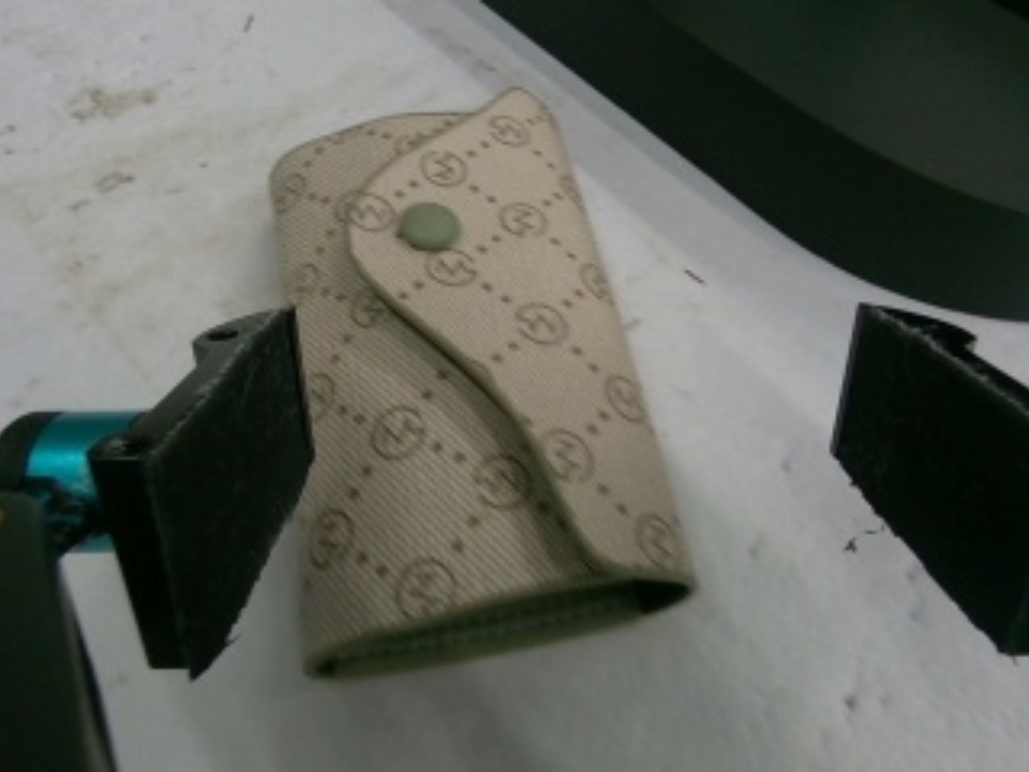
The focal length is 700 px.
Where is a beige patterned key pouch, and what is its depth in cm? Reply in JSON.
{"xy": [490, 535], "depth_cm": 9.8}
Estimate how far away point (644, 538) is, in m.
0.098
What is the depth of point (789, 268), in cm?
16.2
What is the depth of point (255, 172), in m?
0.171
